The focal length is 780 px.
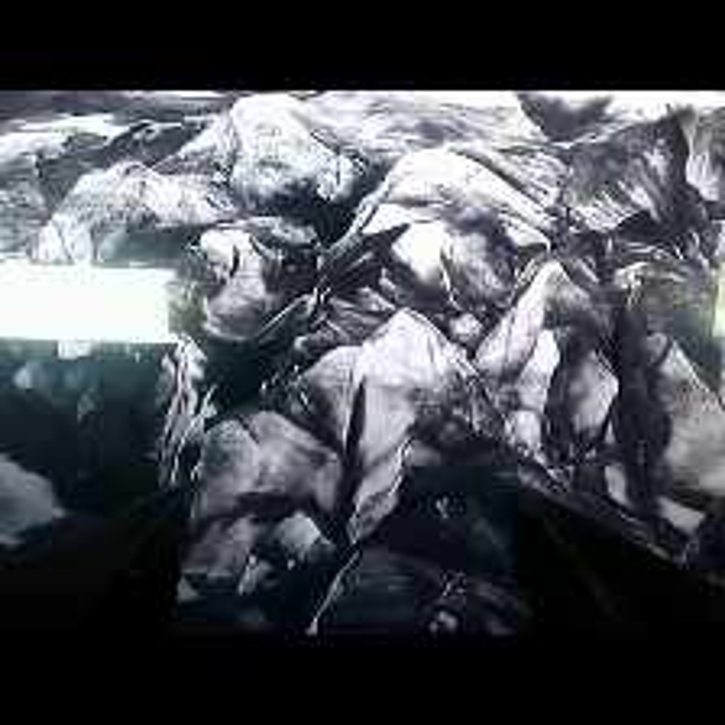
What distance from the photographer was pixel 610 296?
0.312 m

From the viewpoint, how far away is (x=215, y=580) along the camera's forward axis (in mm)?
330

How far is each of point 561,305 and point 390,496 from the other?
0.105 metres

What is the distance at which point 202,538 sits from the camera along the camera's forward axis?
32.5cm

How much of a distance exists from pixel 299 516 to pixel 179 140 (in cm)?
15.6

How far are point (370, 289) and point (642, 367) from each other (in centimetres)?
11.9

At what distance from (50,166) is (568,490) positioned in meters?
0.244

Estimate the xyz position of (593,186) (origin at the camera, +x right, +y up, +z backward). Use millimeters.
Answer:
(98, 73, -300)

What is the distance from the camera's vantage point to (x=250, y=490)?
0.321 meters

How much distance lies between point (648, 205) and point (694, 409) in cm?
9.0

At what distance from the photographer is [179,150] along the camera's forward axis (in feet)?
0.925

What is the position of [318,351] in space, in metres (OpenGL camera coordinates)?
(-0.008, 0.010, -0.308)

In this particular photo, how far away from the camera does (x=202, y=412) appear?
310 mm

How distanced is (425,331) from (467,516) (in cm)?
8.4

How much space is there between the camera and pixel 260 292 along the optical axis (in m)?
0.299

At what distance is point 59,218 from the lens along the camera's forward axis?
0.933 feet

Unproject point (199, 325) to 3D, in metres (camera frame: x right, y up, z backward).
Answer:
(-0.054, 0.020, -0.301)

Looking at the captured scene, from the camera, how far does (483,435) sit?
32.4 cm
